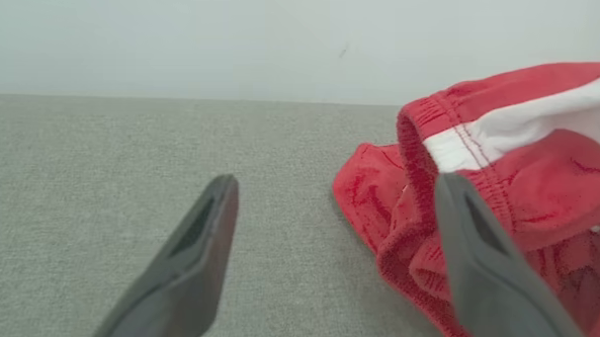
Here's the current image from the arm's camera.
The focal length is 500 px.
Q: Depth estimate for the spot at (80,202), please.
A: 30.2 cm
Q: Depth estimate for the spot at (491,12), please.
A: 64.1 cm
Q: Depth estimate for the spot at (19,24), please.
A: 54.9 cm
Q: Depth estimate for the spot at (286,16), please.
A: 59.9 cm
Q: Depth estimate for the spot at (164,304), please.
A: 7.8 cm
